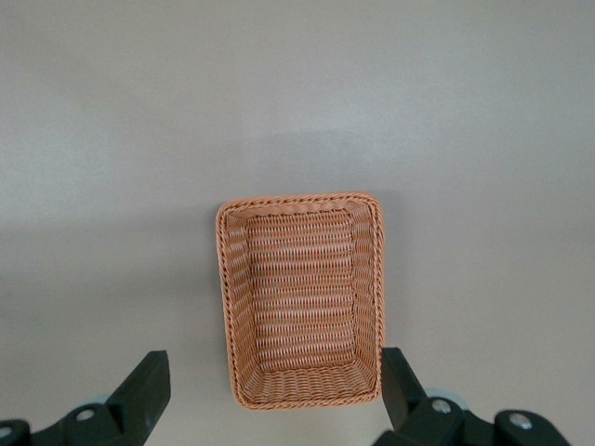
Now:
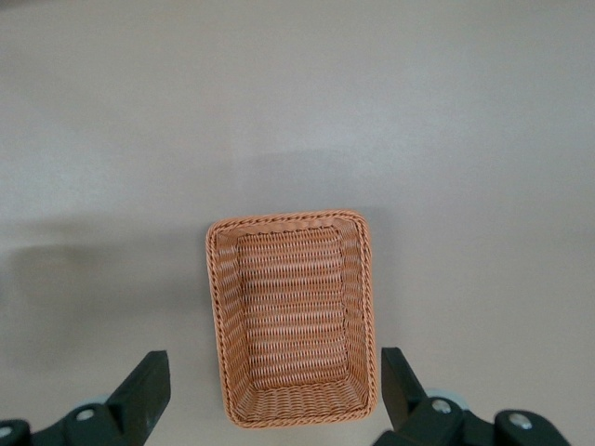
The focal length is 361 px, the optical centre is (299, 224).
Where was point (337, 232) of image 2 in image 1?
[348, 216]
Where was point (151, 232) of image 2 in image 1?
[158, 212]
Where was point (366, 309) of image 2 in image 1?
[377, 294]
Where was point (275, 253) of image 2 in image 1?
[285, 235]
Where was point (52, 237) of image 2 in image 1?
[57, 215]
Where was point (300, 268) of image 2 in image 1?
[310, 252]
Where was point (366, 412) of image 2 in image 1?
[374, 395]
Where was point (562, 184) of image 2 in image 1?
[579, 171]
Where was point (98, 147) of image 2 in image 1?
[104, 123]
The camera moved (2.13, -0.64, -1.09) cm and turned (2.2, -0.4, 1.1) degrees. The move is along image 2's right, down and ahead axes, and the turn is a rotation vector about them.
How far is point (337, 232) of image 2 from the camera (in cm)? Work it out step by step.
Same point in image 1: (348, 216)
Lens distortion: small
Corrected for the turn = (348, 216) rotated by (-2.2, 0.4, -1.1) degrees = (351, 229)
Shift in x = 351 - 337 = 14 px
Pixels from centre = 351 - 299 = 52 px
Depth = (focal length * move right - pixels from centre * move ahead) / shift = (361 * 2.13 - 52 * (-1.09)) / 14 = (768.93 - (-56.68)) / 14 = 825.61 / 14 = 59.0 cm
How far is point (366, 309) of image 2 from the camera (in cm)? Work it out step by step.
Same point in image 1: (377, 294)
Lens distortion: small
Corrected for the turn = (377, 294) rotated by (-2.2, 0.4, -1.1) degrees = (382, 307)
Shift in x = 382 - 366 = 16 px
Pixels from centre = 382 - 299 = 83 px
Depth = (focal length * move right - pixels from centre * move ahead) / shift = (361 * 2.13 - 83 * (-1.09)) / 16 = (768.93 - (-90.47)) / 16 = 859.4 / 16 = 53.7 cm
